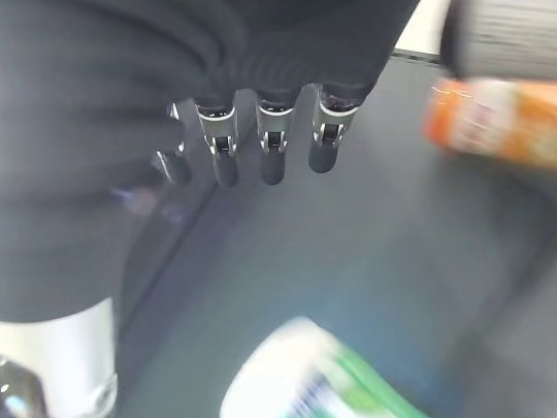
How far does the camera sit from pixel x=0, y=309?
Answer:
4.2 centimetres
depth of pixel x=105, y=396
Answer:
5.6 centimetres
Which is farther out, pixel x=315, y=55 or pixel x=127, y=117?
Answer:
pixel x=315, y=55
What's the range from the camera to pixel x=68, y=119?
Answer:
3.7 centimetres
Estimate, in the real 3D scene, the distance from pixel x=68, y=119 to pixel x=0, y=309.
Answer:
2.9 centimetres
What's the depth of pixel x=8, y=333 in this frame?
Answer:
4.4 centimetres
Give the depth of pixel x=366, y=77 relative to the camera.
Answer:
7.1 centimetres
